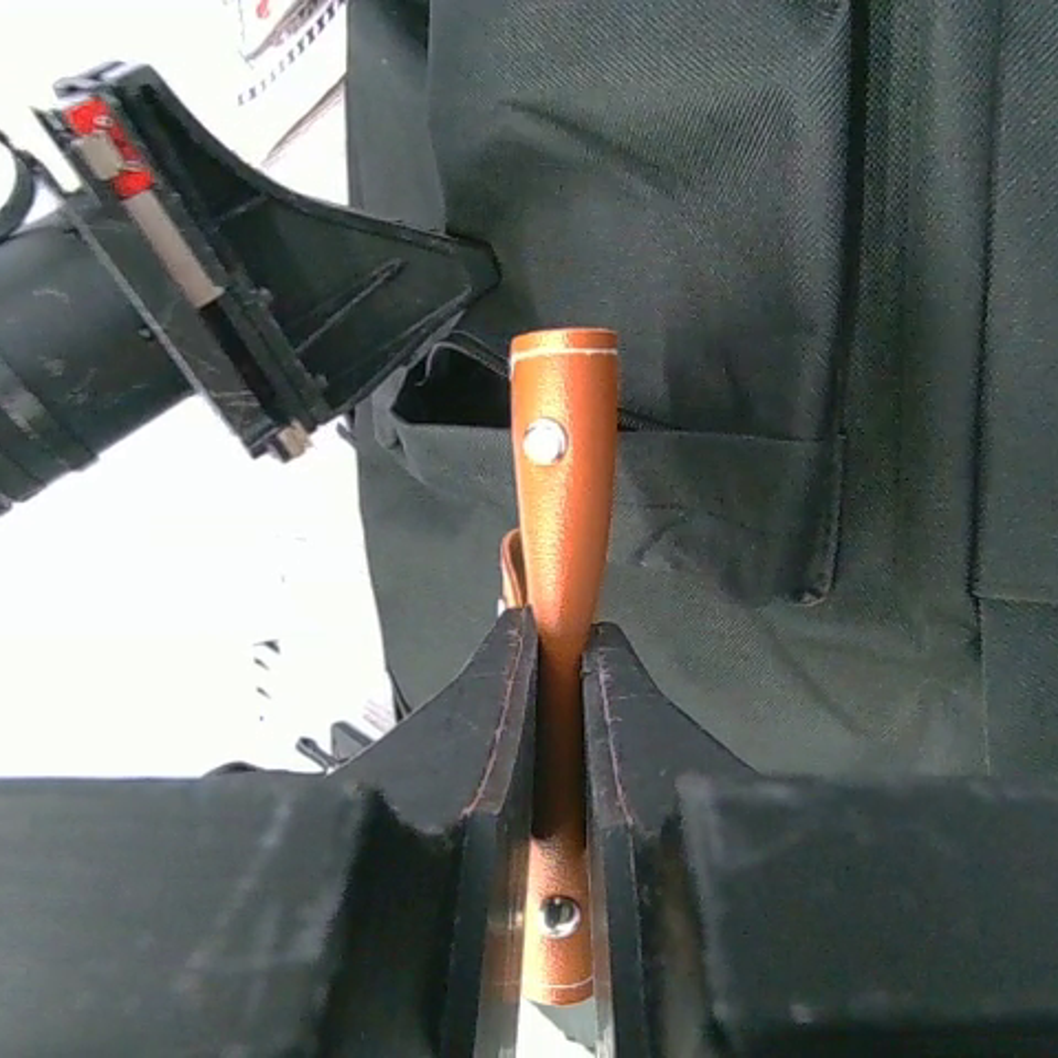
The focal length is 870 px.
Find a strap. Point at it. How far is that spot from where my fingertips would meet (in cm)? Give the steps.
Where the fingertips would meet: at (560, 632), depth ~ 14.9 cm
Strap: at (560, 369), depth ~ 12.3 cm
Forward = object depth - fingertip depth = 12.3 - 14.9 = -2.6 cm
Right of the fingertips ~ 0.1 cm
Down from the fingertips ~ -4.0 cm
Straight-line distance = sqrt(forward**2 + right**2 + down**2) = sqrt((-2.6)**2 + 0.1**2 + (-4.0)**2) = 4.8 cm
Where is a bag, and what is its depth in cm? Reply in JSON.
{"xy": [929, 263], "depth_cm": 16.9}
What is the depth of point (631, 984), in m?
0.06
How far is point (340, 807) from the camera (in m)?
0.04
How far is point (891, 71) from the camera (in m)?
0.16
